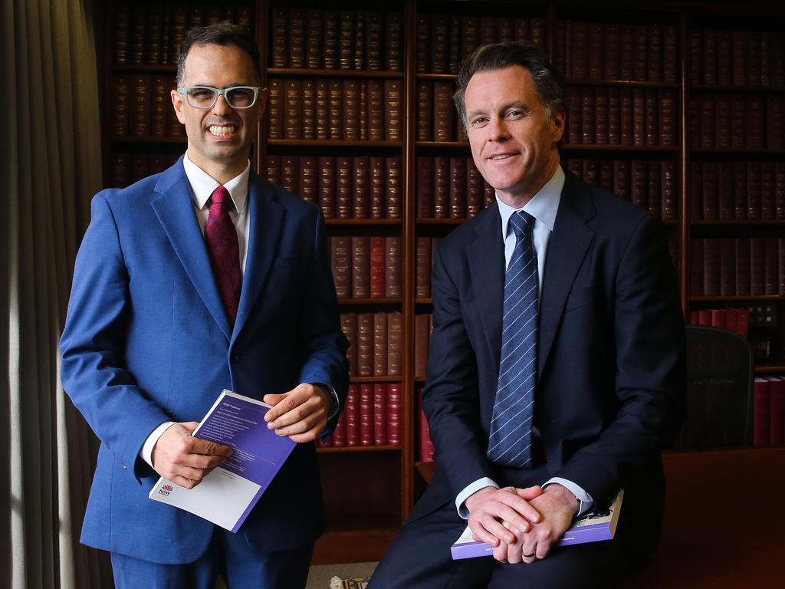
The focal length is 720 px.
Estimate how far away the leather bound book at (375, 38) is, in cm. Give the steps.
Opposite edges: (374, 12), (374, 70)
Physical size ≈ 27.3 cm
Size in pixels = 70 - 12 = 58 px
Depth = focal length · physical size / size in pixels = 720 · 27.3 / 58 = 338.9 cm
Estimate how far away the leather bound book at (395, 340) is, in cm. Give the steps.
Opposite edges: (395, 312), (395, 376)
Physical size ≈ 30.8 cm
Size in pixels = 376 - 312 = 64 px
Depth = focal length · physical size / size in pixels = 720 · 30.8 / 64 = 346.5 cm
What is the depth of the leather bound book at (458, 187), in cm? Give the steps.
Opposite edges: (457, 157), (457, 218)
Physical size ≈ 29.3 cm
Size in pixels = 218 - 157 = 61 px
Depth = focal length · physical size / size in pixels = 720 · 29.3 / 61 = 345.8 cm
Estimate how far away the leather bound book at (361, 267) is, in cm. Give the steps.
Opposite edges: (360, 236), (360, 298)
Physical size ≈ 29.5 cm
Size in pixels = 298 - 236 = 62 px
Depth = focal length · physical size / size in pixels = 720 · 29.5 / 62 = 342.6 cm
